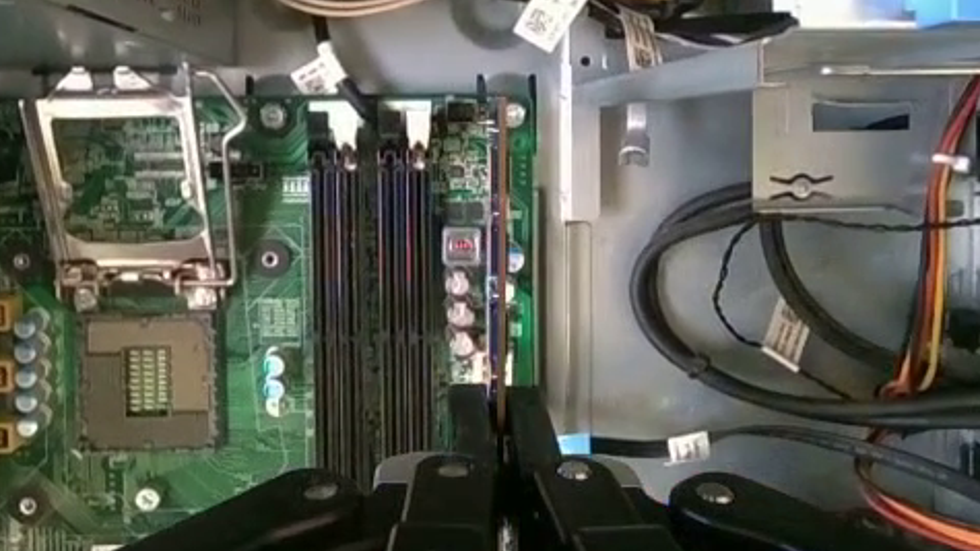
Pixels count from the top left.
- Teleop here, how wide is the processor socket at (147,366) so I can set the jaws?
- 3.9 centimetres.
- From where this photo was taken, how far away is the processor socket at (147,366)?
- 24.5 centimetres.
